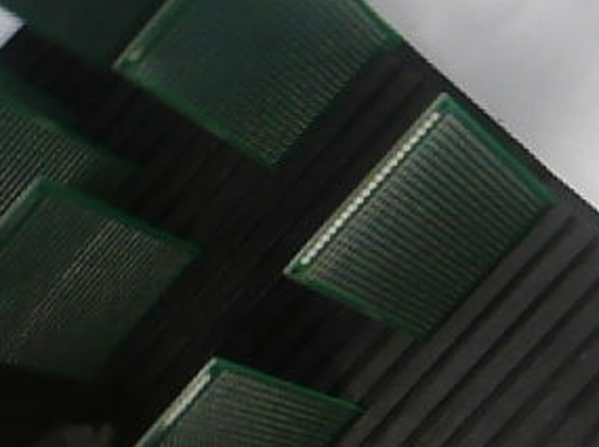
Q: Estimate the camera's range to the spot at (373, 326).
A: Approximately 32.3 cm.
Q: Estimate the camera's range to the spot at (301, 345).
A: Approximately 33.1 cm.
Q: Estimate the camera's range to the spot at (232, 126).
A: Approximately 31.7 cm.
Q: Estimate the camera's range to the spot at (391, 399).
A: Approximately 31.9 cm.
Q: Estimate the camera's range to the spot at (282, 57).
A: Approximately 31.1 cm.
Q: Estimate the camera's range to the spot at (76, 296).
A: Approximately 32.2 cm.
